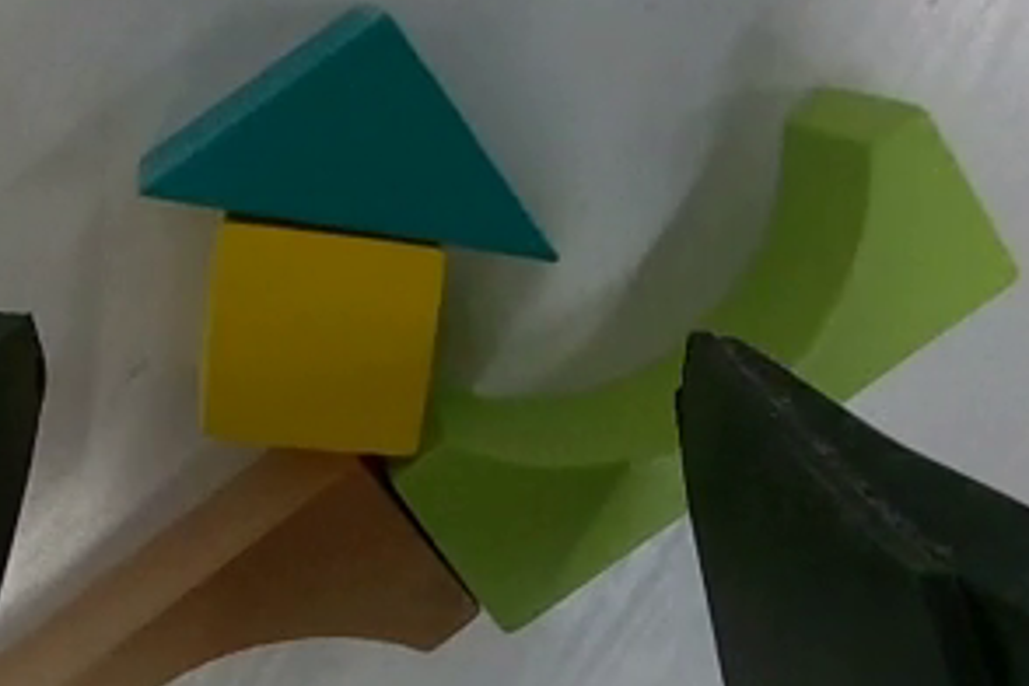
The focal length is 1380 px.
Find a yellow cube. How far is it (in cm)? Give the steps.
Pixel: (323, 316)
Edge pixels: (209, 327), (431, 353)
Apparent span = √((431 - 209)² + (353 - 327)²) = 224 px
Physical span ≈ 2.5 cm
Depth = focal length · physical span / apparent span = 1380 · 2.5 / 224 = 15.4 cm
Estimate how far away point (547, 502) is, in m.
0.159
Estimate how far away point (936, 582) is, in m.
0.080
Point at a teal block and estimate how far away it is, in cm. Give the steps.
Pixel: (348, 141)
Edge pixels: (345, 228), (376, 13)
Apparent span = √((376 - 345)² + (228 - 13)²) = 217 px
Physical span ≈ 2.3 cm
Depth = focal length · physical span / apparent span = 1380 · 2.3 / 217 = 14.6 cm
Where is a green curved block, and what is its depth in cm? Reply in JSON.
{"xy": [533, 491], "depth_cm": 15.8}
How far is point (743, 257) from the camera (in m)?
0.182
